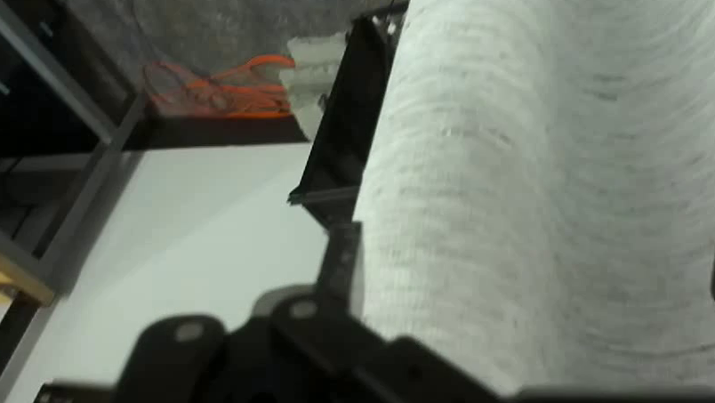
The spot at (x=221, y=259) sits 1.70 metres from the camera.
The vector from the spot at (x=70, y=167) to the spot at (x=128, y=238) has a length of 0.34 metres.
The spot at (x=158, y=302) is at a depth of 1.71 metres.
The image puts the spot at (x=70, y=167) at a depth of 2.00 metres.
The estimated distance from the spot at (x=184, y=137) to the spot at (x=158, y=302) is 0.53 metres.
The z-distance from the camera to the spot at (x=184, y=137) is 2.00 metres.
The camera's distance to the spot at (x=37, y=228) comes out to 1.90 metres.
